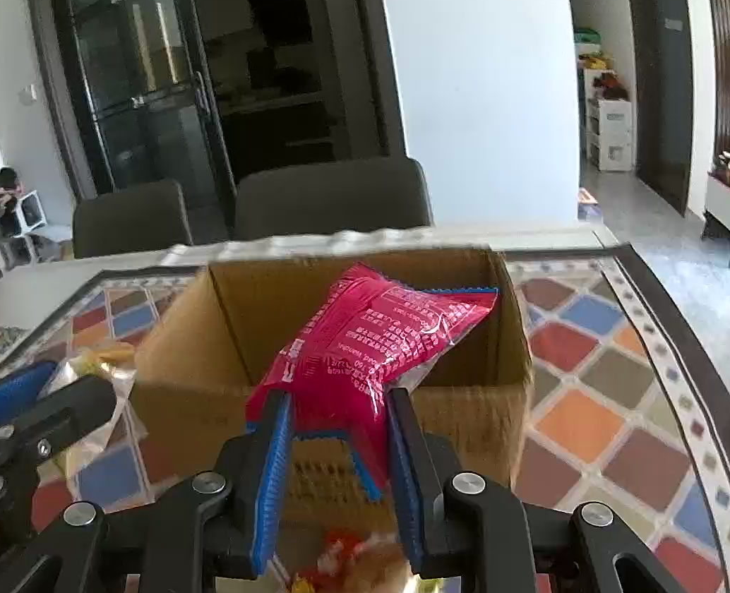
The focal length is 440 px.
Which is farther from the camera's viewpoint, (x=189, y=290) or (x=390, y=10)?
(x=390, y=10)

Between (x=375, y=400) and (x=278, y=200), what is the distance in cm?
72.7

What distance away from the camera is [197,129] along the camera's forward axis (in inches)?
62.80

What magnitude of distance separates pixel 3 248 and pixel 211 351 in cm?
227.9

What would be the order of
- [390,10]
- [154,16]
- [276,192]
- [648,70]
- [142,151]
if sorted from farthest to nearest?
[648,70] > [142,151] > [154,16] > [390,10] > [276,192]

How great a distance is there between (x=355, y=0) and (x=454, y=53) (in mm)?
409

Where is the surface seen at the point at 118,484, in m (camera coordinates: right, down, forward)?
(-0.223, 0.176, 0.328)

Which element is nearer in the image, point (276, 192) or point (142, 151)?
point (276, 192)

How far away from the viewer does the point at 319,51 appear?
4.881ft

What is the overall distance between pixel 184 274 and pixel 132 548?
71.0 centimetres

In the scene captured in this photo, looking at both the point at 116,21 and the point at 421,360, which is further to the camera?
the point at 116,21

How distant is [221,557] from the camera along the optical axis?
0.205 ft

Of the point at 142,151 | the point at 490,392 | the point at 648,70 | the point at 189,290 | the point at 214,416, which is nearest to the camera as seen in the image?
the point at 490,392

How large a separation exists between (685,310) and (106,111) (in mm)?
2710

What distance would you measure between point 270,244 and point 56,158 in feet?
5.417

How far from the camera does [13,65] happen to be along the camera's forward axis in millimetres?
1366

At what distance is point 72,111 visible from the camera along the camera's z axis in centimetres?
155.8

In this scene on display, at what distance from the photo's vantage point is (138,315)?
0.604m

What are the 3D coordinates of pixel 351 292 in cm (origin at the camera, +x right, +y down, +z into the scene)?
(-0.4, -0.1, 13.8)

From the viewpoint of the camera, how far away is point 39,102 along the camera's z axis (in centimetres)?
147.1

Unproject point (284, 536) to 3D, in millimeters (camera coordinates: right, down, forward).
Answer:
(-56, 177, 282)

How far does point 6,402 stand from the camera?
9.9 centimetres

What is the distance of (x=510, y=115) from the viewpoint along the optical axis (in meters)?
1.271
